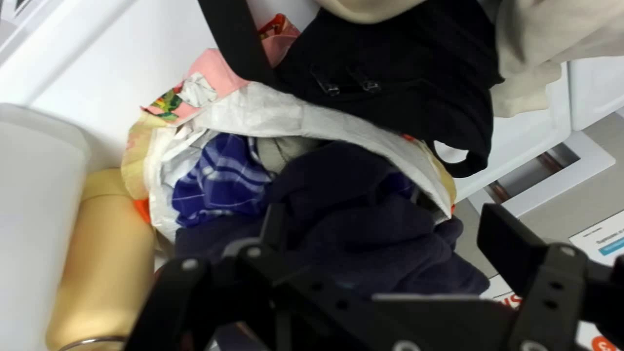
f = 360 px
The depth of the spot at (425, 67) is 13.4 in.
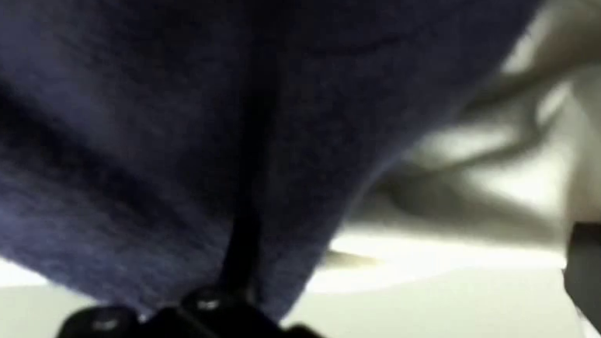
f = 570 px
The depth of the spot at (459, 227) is 6.7 in.
